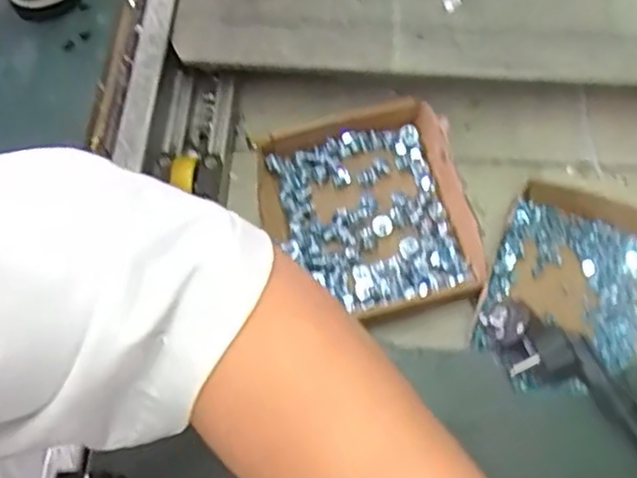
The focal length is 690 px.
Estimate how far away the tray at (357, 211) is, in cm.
56.7
